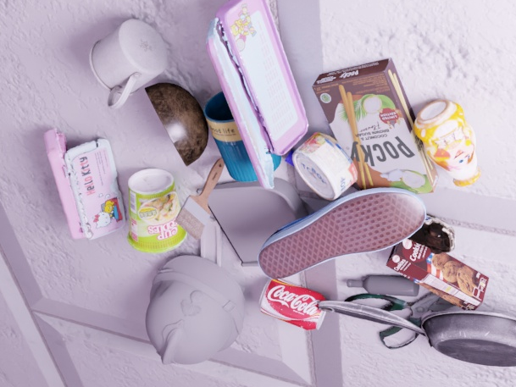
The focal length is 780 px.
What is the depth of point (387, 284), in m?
1.181
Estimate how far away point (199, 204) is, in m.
1.112
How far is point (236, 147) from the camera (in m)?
1.023
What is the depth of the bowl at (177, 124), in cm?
107.3
